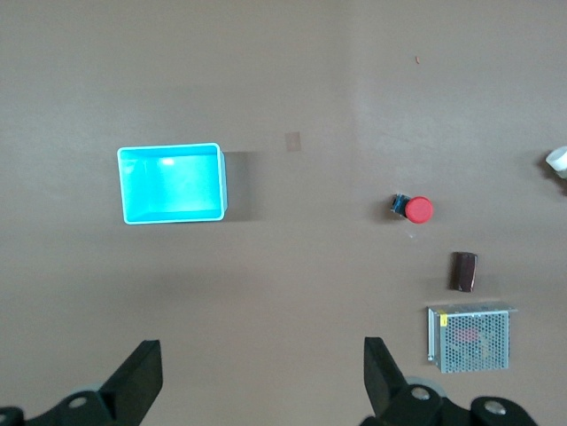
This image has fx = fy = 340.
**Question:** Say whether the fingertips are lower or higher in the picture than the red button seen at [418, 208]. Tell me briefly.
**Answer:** In the picture, the fingertips appear lower than the red button seen at [418, 208].

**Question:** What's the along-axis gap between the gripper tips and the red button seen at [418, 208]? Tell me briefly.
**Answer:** The red button seen at [418, 208] is 32.9cm ahead.

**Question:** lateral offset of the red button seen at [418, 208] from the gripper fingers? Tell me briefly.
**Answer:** Should be 19.8cm to the right.

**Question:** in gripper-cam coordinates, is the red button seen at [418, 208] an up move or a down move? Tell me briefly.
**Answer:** Needs to go up.

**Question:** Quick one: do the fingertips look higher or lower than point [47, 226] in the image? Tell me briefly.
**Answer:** In the image, the fingertips appear lower than point [47, 226].

